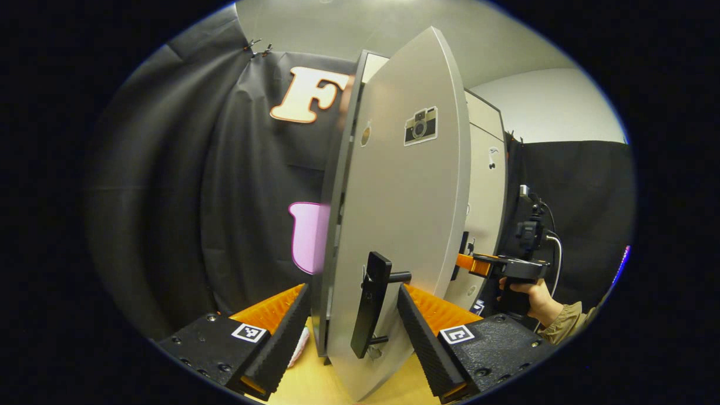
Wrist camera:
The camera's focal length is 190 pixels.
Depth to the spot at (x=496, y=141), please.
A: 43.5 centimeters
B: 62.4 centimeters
A
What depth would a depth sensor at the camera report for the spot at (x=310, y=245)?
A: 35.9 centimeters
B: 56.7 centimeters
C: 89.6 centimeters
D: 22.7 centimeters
B
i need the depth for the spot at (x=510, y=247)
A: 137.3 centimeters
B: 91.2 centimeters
B
